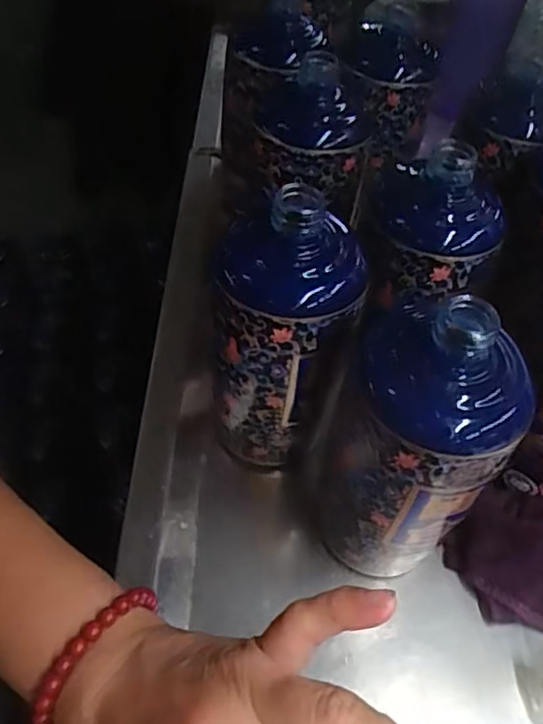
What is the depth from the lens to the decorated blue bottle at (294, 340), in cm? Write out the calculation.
Opposite edges: (337, 217), (227, 451)
Actual size parallel to the image plane ≈ 14.7 cm
Size in the image = √((337 − 227)² + (451 − 217)²) = 259 px
Focal length ≈ 630 px
Depth = focal length × actual size / size in the image = 630 × 14.7 / 259 = 35.8 cm
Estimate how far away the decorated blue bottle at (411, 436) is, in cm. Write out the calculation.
Opposite edges: (492, 307), (332, 556)
Actual size parallel to the image plane ≈ 14.7 cm
Size in the image = √((492 − 332)² + (556 − 307)²) = 296 px
Depth = focal length × actual size / size in the image = 630 × 14.7 / 296 = 31.3 cm
